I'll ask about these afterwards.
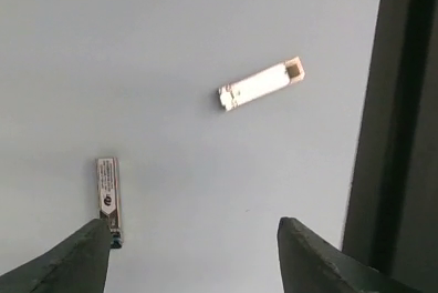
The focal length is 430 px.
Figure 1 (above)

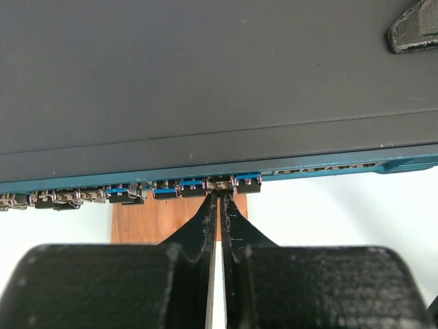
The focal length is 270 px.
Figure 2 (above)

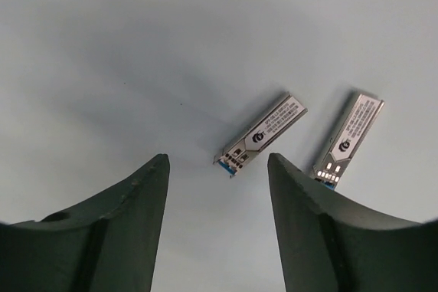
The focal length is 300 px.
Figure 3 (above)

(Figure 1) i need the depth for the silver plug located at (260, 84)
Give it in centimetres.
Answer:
27.8 cm
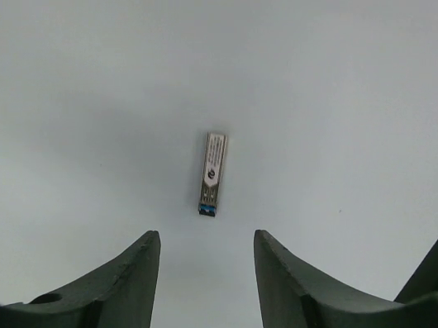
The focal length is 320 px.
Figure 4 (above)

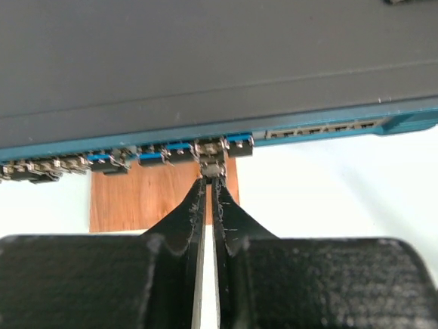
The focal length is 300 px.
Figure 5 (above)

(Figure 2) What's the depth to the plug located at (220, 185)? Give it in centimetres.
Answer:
13.6 cm
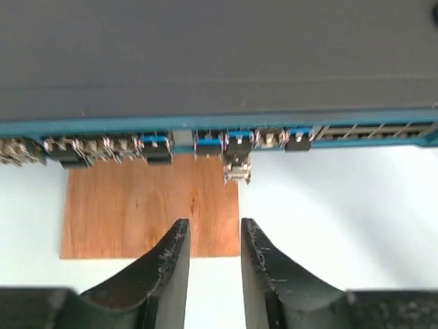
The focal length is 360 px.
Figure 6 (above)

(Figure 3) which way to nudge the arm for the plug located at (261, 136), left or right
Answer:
Right
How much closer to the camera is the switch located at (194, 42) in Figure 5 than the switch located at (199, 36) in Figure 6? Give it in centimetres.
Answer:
2.7 cm
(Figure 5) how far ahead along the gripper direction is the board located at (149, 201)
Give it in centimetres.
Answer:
13.1 cm
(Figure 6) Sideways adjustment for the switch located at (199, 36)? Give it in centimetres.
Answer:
0.7 cm left
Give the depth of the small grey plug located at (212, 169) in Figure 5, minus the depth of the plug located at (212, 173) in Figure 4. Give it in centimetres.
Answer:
-7.8 cm
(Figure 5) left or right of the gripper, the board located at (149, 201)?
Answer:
Left
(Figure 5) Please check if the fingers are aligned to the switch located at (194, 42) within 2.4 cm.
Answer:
No
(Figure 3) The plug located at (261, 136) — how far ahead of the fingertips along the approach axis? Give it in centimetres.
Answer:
1.5 cm
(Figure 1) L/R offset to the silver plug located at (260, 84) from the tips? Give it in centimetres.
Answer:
4.2 cm right
